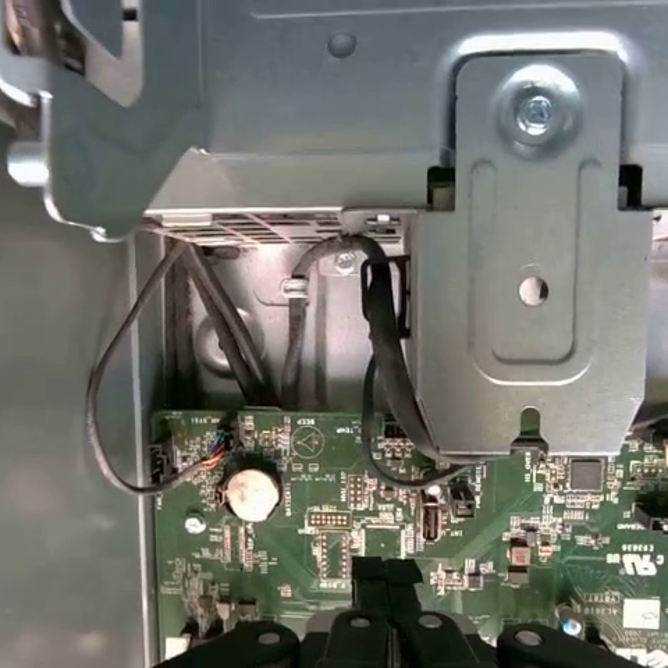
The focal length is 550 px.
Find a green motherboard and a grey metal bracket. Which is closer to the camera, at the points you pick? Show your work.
Green motherboard: at (535, 536), depth ~ 20.2 cm
Grey metal bracket: at (528, 288), depth ~ 11.5 cm
Comparison: 11.5 < 20.2
Closer: grey metal bracket
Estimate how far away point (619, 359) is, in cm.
11.5
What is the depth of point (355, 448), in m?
0.205
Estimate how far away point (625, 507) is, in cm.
20.0
